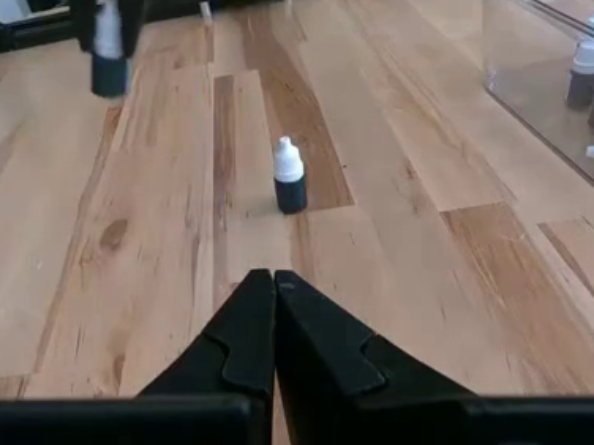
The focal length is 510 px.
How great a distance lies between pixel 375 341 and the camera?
7.6 cm

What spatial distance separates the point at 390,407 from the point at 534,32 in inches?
14.72

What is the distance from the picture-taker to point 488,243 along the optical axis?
0.289m

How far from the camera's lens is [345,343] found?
0.074 metres

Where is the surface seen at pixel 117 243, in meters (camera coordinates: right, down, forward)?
(-0.114, 0.014, 0.317)

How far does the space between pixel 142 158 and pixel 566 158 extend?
0.288 m

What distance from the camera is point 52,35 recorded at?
658 millimetres

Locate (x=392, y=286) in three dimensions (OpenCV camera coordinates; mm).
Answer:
(47, 32, 271)

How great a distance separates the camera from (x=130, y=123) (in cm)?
44.4

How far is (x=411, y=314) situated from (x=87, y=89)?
0.422m

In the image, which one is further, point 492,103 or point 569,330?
point 492,103

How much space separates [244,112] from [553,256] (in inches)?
10.07

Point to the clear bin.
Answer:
(536, 60)

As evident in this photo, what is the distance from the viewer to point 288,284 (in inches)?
3.89

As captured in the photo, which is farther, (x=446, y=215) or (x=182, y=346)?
(x=446, y=215)

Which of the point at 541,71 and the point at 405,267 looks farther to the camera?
the point at 541,71

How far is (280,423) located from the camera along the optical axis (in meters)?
0.219

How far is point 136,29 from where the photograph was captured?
0.233 metres
